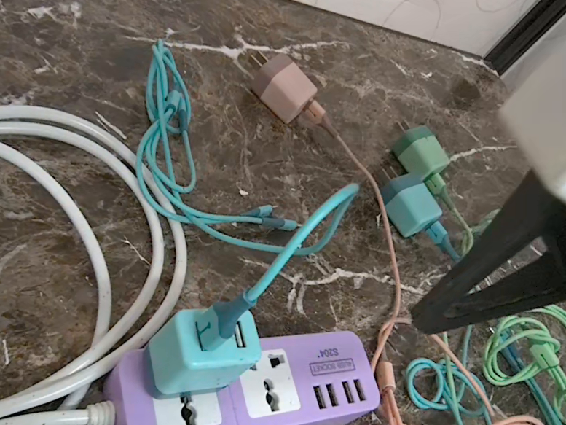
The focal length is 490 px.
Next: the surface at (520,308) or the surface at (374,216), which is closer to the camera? surface at (520,308)
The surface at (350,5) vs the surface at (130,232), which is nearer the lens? surface at (130,232)
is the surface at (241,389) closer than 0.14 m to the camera No.
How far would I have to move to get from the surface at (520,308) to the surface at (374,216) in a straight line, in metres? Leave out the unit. 0.232
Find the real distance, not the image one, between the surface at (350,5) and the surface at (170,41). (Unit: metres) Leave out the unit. 0.322
